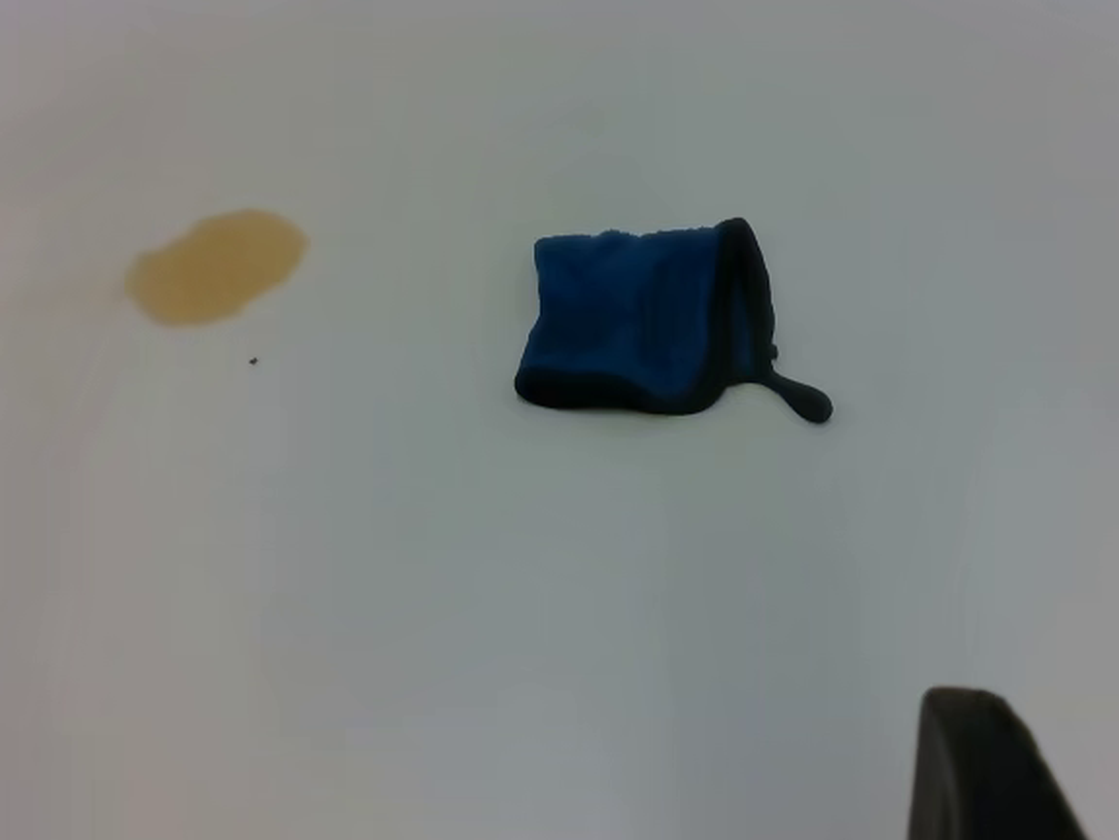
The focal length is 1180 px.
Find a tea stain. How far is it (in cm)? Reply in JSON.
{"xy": [216, 267], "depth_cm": 61.9}
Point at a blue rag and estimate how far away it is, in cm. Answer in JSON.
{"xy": [642, 321], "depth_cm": 57.4}
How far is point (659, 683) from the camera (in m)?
0.49
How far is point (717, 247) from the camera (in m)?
0.59
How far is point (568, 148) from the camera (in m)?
0.66
